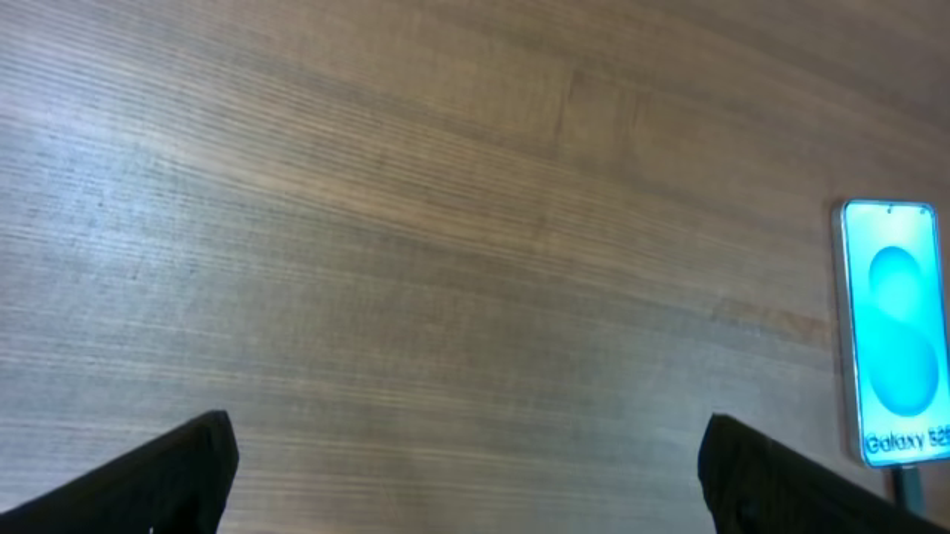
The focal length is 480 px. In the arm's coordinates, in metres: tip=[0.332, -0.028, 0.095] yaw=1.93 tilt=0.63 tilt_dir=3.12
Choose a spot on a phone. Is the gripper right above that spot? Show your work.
Phone: at (892, 321)
Spot straight below the gripper: (403, 380)
Error right in the image: about 0.270 m
Error up in the image: about 0.029 m
Image right, in the arm's axes = (cos(yaw), sin(yaw)) = (cos(1.93), sin(1.93)) = (-0.352, 0.936)
Image up, in the arm's axes = (-sin(yaw), cos(yaw)) = (-0.936, -0.352)
Move = error right * image right + error up * image up = 0.270 * (-0.352, 0.936) + 0.029 * (-0.936, -0.352) = (-0.122, 0.243) m
New position = tip + move = (0.332, -0.028) + (-0.122, 0.243) = (0.210, 0.215) m
Distance to move = sqrt((-0.122)^2 + 0.243^2) = 0.272 m
Lined up (within 0.02 m)? 0.272 >= 0.02, so no
